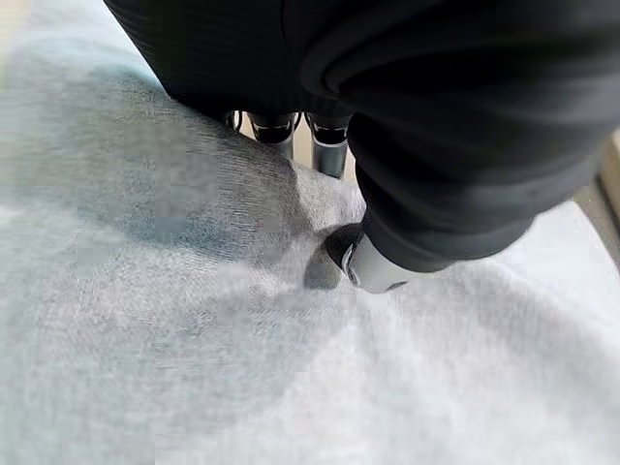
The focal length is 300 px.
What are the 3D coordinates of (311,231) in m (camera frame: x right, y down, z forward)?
(-0.002, -0.007, 0.105)

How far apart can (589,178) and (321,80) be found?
0.056 meters

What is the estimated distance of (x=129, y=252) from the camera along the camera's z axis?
0.287ft

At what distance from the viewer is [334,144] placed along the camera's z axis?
0.110m

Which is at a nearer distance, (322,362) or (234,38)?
(234,38)

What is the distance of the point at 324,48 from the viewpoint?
0.057 m

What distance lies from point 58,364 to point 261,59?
0.108 metres

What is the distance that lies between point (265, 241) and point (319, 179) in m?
0.030

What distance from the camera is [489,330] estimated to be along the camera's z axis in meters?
0.107

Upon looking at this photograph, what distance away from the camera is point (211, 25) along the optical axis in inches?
2.66

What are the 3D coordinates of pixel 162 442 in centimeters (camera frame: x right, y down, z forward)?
(-4.6, 5.8, 9.1)

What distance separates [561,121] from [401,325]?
7.5 cm

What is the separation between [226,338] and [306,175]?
0.196 feet

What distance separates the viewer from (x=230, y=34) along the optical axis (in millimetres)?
69

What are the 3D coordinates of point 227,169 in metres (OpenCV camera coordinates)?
(-0.028, -0.025, 0.096)

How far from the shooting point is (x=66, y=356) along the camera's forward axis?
0.094 meters

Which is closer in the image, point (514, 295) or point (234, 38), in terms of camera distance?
point (234, 38)

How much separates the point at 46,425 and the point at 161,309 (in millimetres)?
48

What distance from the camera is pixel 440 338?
0.103 m

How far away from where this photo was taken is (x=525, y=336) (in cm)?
10.6
